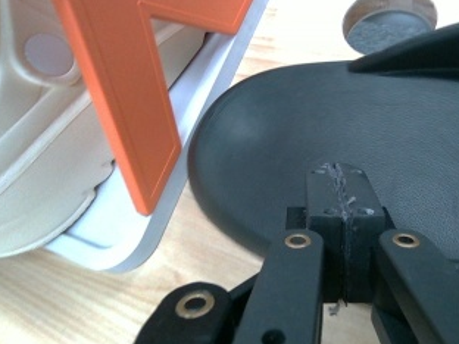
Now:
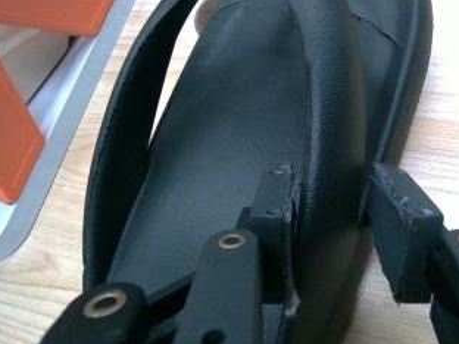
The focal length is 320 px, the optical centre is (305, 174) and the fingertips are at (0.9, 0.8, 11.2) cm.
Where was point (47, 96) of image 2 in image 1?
[184, 91]
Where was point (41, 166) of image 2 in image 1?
[175, 176]
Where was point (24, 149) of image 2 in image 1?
[164, 156]
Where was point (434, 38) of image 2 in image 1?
out of view
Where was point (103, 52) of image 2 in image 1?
[239, 51]
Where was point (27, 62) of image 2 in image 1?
[168, 57]
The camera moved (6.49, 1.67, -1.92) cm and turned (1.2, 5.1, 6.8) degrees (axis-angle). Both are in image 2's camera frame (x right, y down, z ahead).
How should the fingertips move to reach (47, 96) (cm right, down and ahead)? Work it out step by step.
Match in image 1: (184, 91)
Lens distortion: small
With the camera's turn undone = (184, 91) rotated by (-1.2, -5.1, -6.8) degrees = (142, 112)
Parallax in x = 142 - 47 = 95 px
Pixels from centre = 142 - 305 = -163 px
Depth = (focal length * move right - pixels from centre * move ahead) / parallax = (320 * 6.49 - (-163) * (-1.92)) / 95 = (2076.8 - 312.96) / 95 = 1763.84 / 95 = 18.6 cm
Right of the camera ≈ -15.2 cm
Down from the camera ≈ -4.6 cm
Offset = (right, down, depth) - fingertips = (-15.2, -4.6, 18.6) - (0.9, 0.8, 11.2) = (-16.1, -5.4, 7.4) cm
Would the fingertips close on that exact spot? no
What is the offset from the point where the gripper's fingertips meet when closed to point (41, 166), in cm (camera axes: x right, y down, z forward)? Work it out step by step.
Match in image 1: (175, 176)
Lens distortion: small
With the camera's turn undone = (175, 176) rotated by (-1.2, -5.1, -6.8) degrees = (142, 201)
Parallax in x = 142 - 41 = 101 px
Pixels from centre = 142 - 305 = -163 px
Depth = (focal length * move right - pixels from centre * move ahead) / parallax = (320 * 6.49 - (-163) * (-1.92)) / 101 = (2076.8 - 312.96) / 101 = 1763.84 / 101 = 17.5 cm
Right of the camera ≈ -14.6 cm
Down from the camera ≈ -0.4 cm
Offset = (right, down, depth) - fingertips = (-14.6, -0.4, 17.5) - (0.9, 0.8, 11.2) = (-15.5, -1.2, 6.3) cm
Would the fingertips close on that exact spot? no
